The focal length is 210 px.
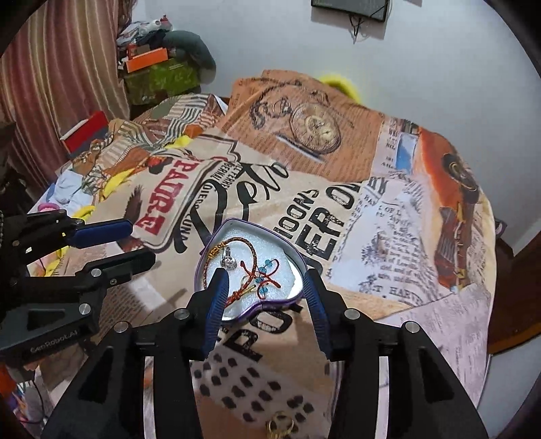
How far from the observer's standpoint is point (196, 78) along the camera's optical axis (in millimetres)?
1292

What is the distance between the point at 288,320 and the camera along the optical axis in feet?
0.584

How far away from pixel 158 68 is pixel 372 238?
150.3 centimetres

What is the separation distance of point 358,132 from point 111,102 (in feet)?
5.576

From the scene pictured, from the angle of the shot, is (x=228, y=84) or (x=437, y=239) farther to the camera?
(x=228, y=84)

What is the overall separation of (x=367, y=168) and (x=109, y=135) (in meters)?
0.976

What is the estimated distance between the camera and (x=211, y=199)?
0.816ft

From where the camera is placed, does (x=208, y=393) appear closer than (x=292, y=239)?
Yes

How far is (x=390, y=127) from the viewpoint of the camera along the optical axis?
20.03 inches

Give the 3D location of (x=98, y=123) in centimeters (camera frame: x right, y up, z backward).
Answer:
(-86.5, 52.4, -74.0)

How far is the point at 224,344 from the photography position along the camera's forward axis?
161 mm

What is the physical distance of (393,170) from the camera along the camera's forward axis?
1.375 ft

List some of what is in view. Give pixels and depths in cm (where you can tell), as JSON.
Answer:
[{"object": "printed cloth", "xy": [399, 216], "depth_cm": 24.9}, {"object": "small gold ring", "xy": [280, 426]}, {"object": "purple heart-shaped tin", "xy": [298, 260], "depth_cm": 18.9}]

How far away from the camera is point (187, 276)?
0.680ft

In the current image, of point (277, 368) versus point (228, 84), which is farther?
point (228, 84)

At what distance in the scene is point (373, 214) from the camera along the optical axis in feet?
0.847

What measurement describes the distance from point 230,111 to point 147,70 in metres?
1.127

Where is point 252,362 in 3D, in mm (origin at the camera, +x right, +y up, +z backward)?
(-9, -107, -136)
